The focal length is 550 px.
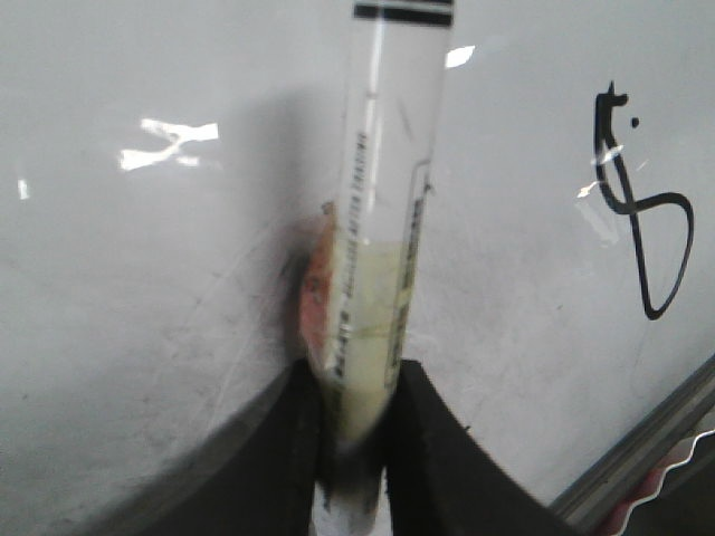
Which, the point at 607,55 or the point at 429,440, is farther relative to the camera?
the point at 607,55

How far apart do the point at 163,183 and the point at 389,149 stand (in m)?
0.035

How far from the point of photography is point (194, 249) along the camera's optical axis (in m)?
0.090

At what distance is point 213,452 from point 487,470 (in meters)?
0.051

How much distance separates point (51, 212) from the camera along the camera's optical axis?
0.077 m

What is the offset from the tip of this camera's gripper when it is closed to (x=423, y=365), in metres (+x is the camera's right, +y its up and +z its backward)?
(0.017, 0.004, -0.019)

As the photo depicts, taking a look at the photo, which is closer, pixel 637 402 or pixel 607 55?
pixel 607 55

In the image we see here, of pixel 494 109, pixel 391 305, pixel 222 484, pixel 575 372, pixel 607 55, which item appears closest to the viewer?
pixel 222 484

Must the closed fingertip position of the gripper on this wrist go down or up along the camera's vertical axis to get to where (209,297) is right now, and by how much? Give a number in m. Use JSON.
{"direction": "up", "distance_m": 0.024}

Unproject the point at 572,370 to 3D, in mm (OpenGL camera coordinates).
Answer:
(71, -41, -184)

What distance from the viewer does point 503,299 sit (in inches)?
5.87

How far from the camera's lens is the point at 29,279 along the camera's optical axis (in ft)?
0.253

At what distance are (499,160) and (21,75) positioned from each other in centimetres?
10.0

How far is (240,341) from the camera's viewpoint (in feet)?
0.325

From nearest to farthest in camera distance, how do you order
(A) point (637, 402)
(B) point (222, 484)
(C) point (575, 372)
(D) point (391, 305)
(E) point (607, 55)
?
(B) point (222, 484) < (D) point (391, 305) < (E) point (607, 55) < (C) point (575, 372) < (A) point (637, 402)

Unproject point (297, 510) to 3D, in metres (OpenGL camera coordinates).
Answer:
(-0.007, -0.031, -0.065)

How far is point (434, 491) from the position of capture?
7.0 centimetres

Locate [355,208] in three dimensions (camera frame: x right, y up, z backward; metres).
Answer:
(0.000, 0.006, -0.090)

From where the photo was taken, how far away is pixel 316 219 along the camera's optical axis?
103 millimetres

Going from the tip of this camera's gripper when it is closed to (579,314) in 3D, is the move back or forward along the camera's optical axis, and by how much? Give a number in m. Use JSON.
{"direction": "forward", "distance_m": 0.061}

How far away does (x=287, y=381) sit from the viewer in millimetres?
108

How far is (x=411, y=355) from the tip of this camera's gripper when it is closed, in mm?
21

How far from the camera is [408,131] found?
84mm

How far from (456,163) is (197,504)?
0.285 feet

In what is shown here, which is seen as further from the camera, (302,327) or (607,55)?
(607,55)

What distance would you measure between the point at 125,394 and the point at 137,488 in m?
0.018

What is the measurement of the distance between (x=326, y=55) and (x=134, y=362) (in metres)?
0.060
